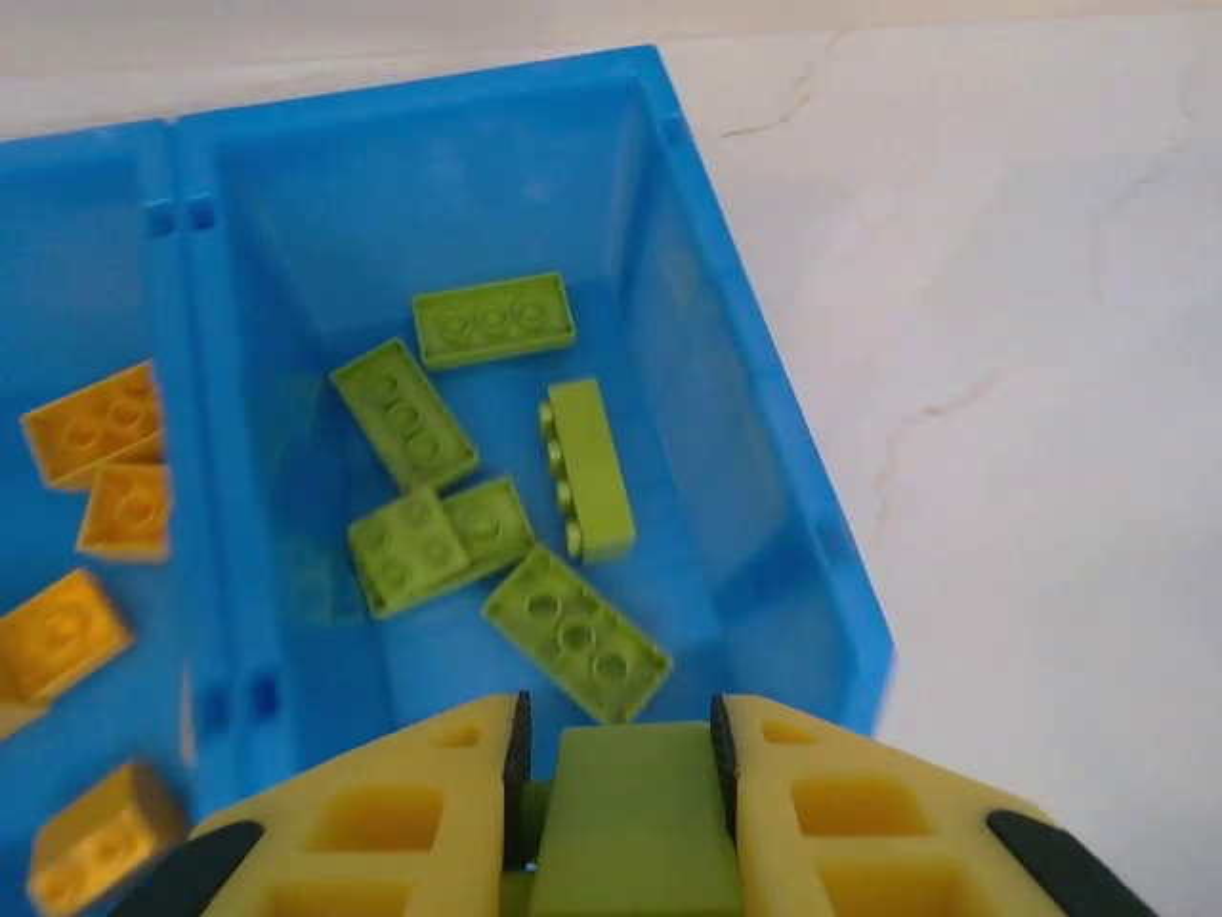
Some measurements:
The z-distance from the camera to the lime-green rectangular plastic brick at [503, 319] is 12.4 inches.
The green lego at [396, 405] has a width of 1.2 inches.
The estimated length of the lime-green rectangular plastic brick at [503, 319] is 2.5 inches.
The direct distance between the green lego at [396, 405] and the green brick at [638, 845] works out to 9.6 inches.
